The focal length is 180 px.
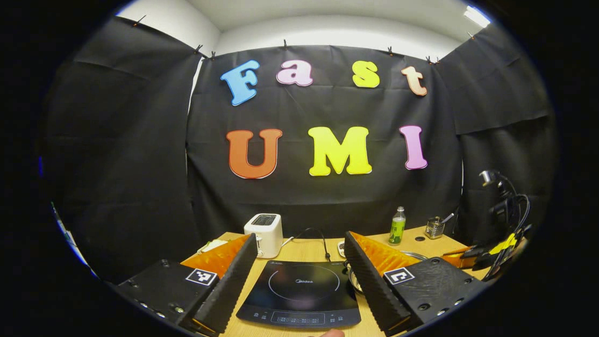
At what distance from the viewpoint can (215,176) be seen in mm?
893

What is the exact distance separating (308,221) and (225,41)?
1.899 metres

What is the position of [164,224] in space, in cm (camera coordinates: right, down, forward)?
(-69.5, 34.0, 63.6)

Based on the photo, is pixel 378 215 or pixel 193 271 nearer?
pixel 193 271

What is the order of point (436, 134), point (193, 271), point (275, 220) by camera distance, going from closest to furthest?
point (193, 271) < point (275, 220) < point (436, 134)

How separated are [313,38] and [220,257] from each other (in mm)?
1538

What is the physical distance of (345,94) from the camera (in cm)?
91.1

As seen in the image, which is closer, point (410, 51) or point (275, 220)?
point (275, 220)

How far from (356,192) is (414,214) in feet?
1.429

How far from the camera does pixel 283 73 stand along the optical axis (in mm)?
903

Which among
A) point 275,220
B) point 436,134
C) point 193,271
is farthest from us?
point 436,134

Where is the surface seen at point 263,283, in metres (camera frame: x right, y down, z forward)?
(-0.106, 0.376, 0.380)

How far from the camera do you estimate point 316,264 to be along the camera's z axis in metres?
0.506

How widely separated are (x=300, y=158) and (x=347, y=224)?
0.490 m

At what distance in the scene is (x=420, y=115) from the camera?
854mm

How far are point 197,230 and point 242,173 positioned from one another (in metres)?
0.497

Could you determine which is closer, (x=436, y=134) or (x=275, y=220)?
(x=275, y=220)

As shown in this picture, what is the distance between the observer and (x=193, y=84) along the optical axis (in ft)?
2.861

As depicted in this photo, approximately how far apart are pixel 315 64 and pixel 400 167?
0.894 meters

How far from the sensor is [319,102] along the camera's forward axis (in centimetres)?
91.4

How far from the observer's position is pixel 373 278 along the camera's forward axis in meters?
0.072

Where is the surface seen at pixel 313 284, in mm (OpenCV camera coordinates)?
(36, 376, 381)

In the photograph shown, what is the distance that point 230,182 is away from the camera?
2.947 feet
